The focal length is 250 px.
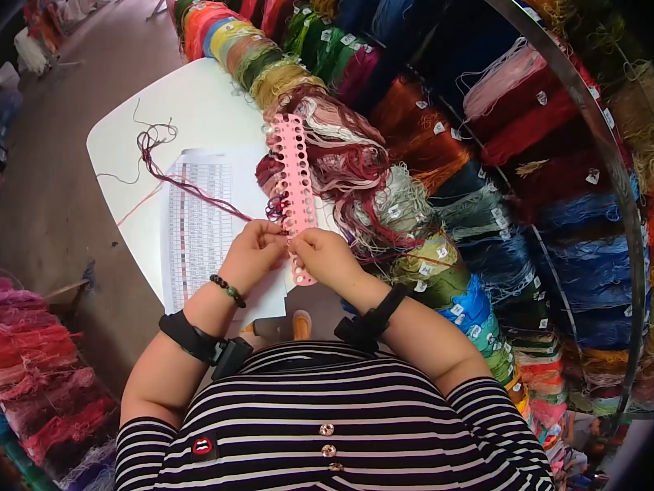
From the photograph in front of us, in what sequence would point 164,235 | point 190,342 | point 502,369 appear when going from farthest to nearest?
point 502,369, point 164,235, point 190,342

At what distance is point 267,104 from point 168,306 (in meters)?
0.398

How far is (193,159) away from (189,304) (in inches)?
10.52

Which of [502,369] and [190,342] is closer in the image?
[190,342]

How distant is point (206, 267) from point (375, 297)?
0.893 ft

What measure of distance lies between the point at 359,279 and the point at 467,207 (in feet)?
0.962

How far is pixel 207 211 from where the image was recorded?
39.6cm

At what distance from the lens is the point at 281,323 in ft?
4.311

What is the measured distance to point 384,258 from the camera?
435mm

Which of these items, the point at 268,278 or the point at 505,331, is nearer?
the point at 268,278

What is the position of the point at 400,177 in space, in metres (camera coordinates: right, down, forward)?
(0.124, -0.114, 0.401)

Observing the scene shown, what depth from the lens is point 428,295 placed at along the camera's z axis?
1.342ft

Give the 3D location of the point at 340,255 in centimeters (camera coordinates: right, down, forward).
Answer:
(1.8, 1.3, 34.9)

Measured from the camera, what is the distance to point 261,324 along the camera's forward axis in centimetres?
127.1

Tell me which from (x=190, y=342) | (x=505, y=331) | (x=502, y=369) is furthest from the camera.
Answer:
(x=505, y=331)

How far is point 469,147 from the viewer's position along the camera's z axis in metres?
0.400

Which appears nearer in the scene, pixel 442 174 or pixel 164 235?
pixel 164 235

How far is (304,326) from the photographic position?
124.7 centimetres

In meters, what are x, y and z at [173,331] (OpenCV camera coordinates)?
(-0.189, 0.107, 0.255)

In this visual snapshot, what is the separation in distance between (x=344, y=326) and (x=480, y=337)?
278 millimetres

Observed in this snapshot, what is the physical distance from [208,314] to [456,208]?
1.615ft

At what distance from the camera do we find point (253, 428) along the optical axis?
0.557 ft

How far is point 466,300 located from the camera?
39.4 centimetres
